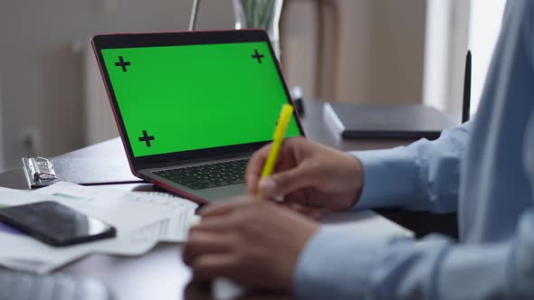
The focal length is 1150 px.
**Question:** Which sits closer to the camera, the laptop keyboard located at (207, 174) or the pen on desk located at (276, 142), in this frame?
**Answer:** The pen on desk.

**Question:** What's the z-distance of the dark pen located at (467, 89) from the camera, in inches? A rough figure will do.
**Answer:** The dark pen located at (467, 89) sits about 71 inches away.

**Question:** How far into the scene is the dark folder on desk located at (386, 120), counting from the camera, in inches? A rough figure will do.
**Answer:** Maybe 83 inches.

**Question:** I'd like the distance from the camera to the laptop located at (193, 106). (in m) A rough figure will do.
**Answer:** It's about 1.67 metres away.

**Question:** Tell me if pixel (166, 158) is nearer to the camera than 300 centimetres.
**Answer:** yep

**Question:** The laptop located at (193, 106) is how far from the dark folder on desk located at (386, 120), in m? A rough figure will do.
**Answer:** Somewhere around 0.55 metres.

